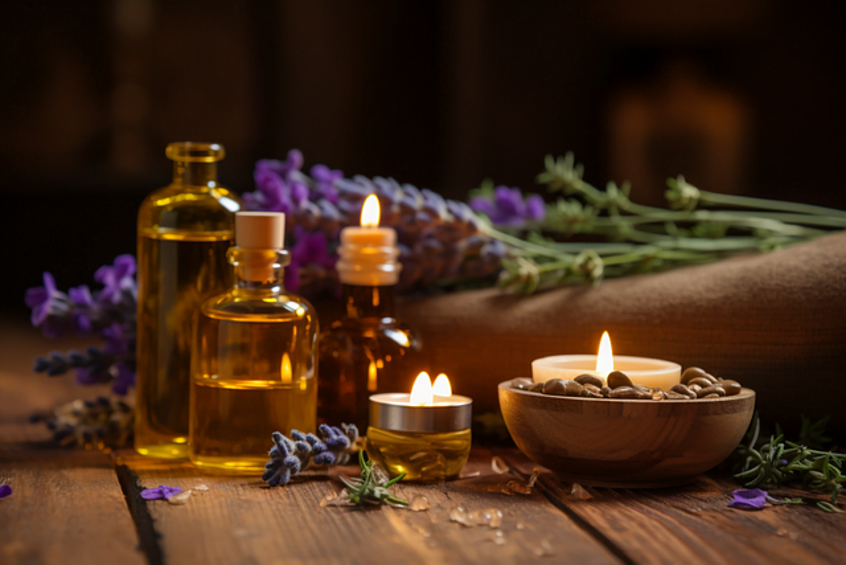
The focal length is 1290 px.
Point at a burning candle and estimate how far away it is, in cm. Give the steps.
Position in the image: (607, 365)
Edge pixels: (532, 363), (681, 371)
Apparent size = √((681 − 532)² + (371 − 363)²) = 149 px
Physical size ≈ 5.9 cm
Distance from the camera = focal length × physical size ÷ apparent size = 1290 × 5.9 ÷ 149 = 51.1 cm
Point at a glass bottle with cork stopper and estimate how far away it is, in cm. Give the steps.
Position in the image: (177, 287)
Edge pixels: (151, 454), (198, 144)
Apparent size = √((198 − 151)² + (454 − 144)²) = 314 px
Physical size ≈ 12.8 cm
Distance from the camera = focal length × physical size ÷ apparent size = 1290 × 12.8 ÷ 314 = 52.6 cm
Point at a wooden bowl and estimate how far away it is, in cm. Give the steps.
Position in the image: (627, 434)
Edge pixels: (508, 429), (740, 437)
Apparent size = √((740 − 508)² + (437 − 429)²) = 232 px
Physical size ≈ 8.4 cm
Distance from the camera = focal length × physical size ÷ apparent size = 1290 × 8.4 ÷ 232 = 46.7 cm
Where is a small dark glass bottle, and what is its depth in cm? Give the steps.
Position in the image: (365, 328)
Edge pixels: (360, 429), (373, 196)
Apparent size = √((373 − 360)² + (429 − 196)²) = 233 px
Physical size ≈ 9.7 cm
Distance from the camera = focal length × physical size ÷ apparent size = 1290 × 9.7 ÷ 233 = 53.7 cm
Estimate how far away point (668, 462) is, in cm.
47.1
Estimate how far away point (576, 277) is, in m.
0.61
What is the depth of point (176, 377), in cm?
52.9
